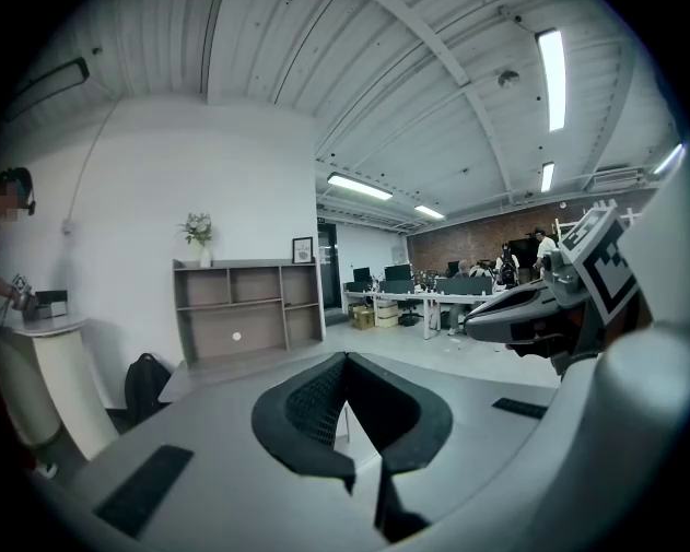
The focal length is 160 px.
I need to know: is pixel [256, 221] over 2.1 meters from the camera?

No

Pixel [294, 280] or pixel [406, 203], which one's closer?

pixel [294, 280]

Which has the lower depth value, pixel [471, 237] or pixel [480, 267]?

pixel [480, 267]

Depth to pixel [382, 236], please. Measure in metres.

5.48

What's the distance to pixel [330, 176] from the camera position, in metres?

2.01

